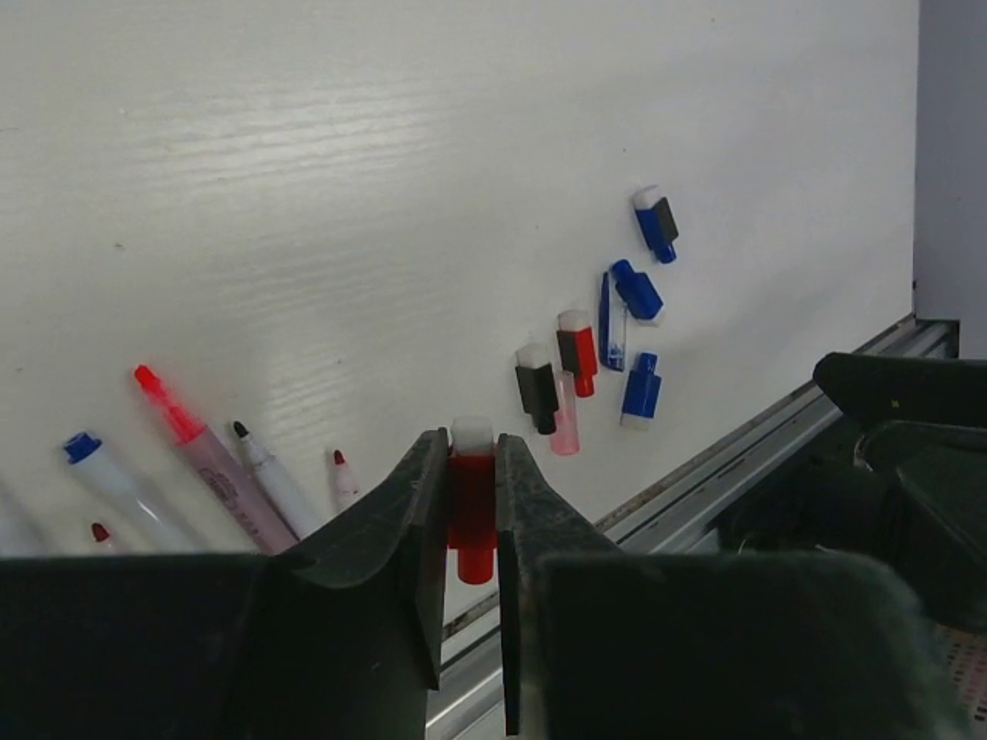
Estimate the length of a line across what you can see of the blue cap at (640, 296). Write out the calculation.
Actual size ≈ 3.4 cm
Opposite edges: (620, 260), (652, 318)
Size in pixels = √((652 - 620)² + (318 - 260)²) = 66 px
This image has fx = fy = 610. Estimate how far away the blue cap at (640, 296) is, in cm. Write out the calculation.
Distance = focal length × actual size / size in pixels = 610 × 3.4 / 66 = 31.4 cm
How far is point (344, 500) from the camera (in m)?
0.226
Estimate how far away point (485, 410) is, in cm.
26.1
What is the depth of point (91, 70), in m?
0.162
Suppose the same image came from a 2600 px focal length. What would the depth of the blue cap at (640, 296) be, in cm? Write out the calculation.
Distance = focal length × actual size / size in pixels = 2600 × 3.4 / 66 = 133.9 cm
